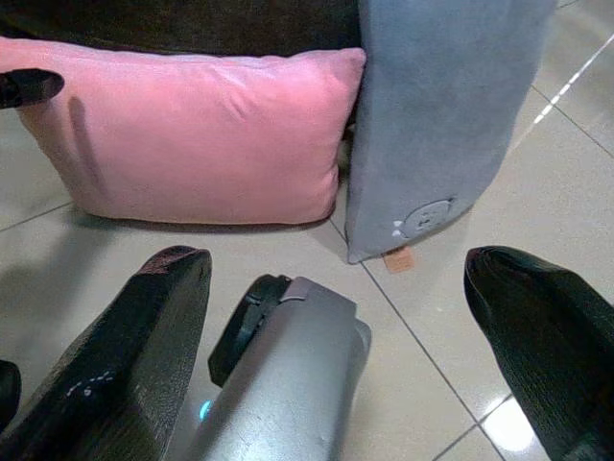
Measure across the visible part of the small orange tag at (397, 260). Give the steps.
Real size: about 4.5 cm
Edge pixels: (385, 265), (412, 256)
Size in pixels = sqrt((412 - 385)^2 + (265 - 256)^2) = 28 px
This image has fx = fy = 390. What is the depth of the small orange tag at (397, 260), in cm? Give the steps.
Depth = focal length * real size / size in pixels = 390 * 4.5 / 28 = 62.7 cm
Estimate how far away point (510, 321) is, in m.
0.083
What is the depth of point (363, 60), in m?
0.399
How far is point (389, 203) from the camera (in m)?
0.493
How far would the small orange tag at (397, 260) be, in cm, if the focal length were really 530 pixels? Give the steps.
Depth = focal length * real size / size in pixels = 530 * 4.5 / 28 = 85.2 cm
